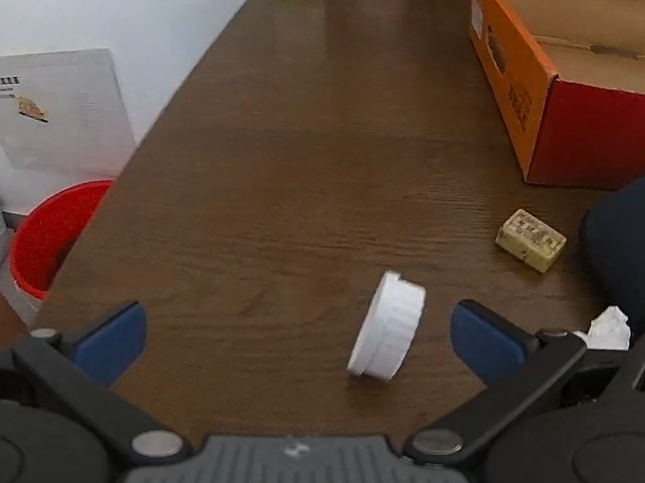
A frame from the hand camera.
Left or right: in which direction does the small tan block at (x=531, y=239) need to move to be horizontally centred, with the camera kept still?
Left.

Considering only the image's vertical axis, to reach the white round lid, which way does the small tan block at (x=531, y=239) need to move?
Down.

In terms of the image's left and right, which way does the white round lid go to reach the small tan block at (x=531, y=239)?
Right.

